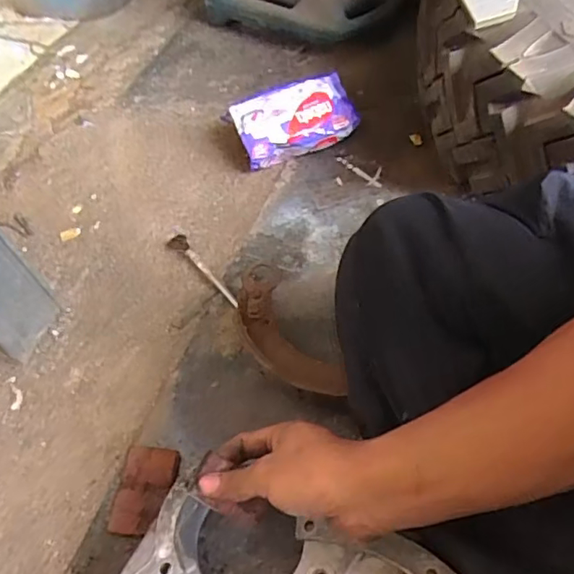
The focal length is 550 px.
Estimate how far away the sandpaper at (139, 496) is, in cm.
51.5
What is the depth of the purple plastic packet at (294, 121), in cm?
73.5
